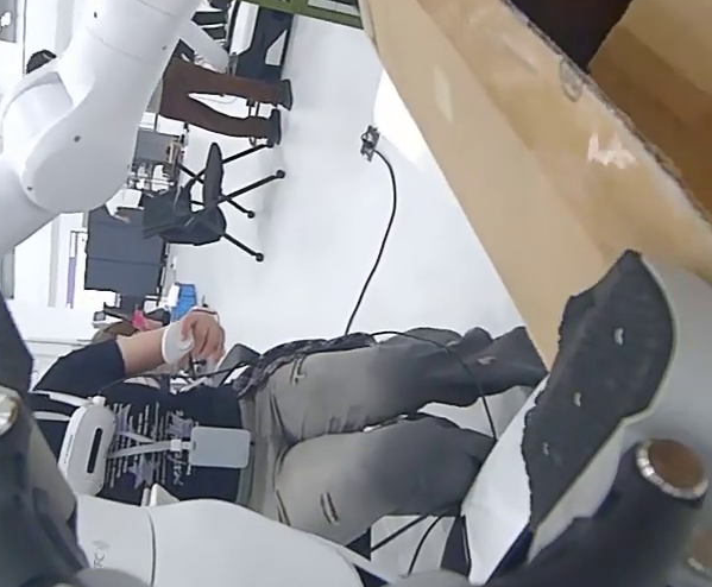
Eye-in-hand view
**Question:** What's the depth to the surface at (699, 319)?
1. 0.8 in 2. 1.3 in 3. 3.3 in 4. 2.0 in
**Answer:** 3.

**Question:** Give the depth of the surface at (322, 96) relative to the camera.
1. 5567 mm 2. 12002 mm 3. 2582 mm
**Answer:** 3.

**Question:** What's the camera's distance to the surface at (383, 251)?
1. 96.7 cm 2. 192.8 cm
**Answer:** 2.

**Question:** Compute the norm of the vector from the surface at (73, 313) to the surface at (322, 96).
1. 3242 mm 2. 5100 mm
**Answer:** 2.

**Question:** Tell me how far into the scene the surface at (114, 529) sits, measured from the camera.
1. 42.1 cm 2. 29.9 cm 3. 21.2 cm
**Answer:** 1.

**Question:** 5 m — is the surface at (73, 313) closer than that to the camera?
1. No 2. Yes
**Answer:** 1.

